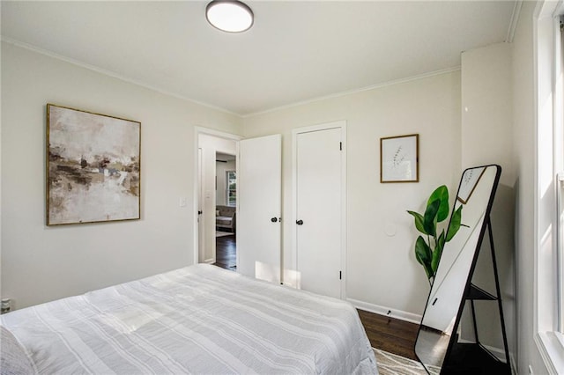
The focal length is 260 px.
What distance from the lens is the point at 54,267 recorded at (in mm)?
2225

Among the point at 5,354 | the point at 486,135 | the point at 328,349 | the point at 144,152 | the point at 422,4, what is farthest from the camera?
the point at 144,152

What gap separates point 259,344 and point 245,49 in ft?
6.86

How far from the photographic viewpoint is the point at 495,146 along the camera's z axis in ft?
6.68

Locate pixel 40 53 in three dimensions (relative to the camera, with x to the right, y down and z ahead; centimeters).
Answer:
(-200, -111, 216)

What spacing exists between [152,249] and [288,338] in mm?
2242

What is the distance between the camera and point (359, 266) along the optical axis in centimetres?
297

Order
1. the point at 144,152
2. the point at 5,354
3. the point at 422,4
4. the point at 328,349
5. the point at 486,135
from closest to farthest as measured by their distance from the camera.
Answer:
the point at 5,354 < the point at 328,349 < the point at 422,4 < the point at 486,135 < the point at 144,152

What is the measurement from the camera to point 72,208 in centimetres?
231

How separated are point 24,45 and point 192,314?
249cm

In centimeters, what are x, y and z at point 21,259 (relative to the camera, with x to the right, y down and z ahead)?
(-205, 57, 206)

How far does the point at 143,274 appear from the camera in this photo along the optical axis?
281 cm

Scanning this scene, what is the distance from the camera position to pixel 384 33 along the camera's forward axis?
194 centimetres

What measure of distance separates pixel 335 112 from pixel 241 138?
1.55 meters

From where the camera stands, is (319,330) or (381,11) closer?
(319,330)

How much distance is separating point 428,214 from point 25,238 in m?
3.33

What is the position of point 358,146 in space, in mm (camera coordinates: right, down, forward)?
(876, -471, 3004)

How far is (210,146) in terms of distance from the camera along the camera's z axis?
196 inches

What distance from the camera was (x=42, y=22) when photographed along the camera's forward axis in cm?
183

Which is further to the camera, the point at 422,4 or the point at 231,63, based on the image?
the point at 231,63

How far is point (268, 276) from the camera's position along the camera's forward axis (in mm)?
3625

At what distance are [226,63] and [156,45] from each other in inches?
22.7

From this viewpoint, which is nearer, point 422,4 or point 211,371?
point 211,371
